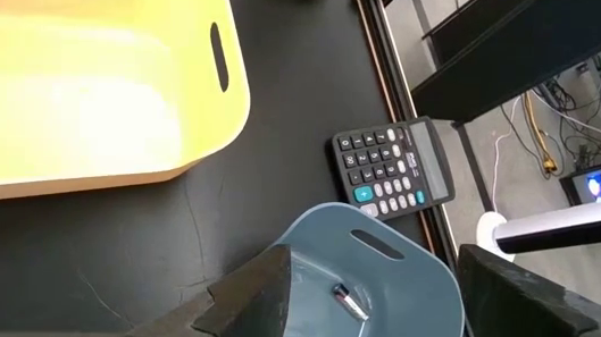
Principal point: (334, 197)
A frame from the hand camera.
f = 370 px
In cm, what are the coordinates of the silvery Energizer battery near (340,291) in a camera-aligned frame (x right, y down, z forward) whose origin is the gripper's fingertip point?

(-0.7, 8.4, 29.6)

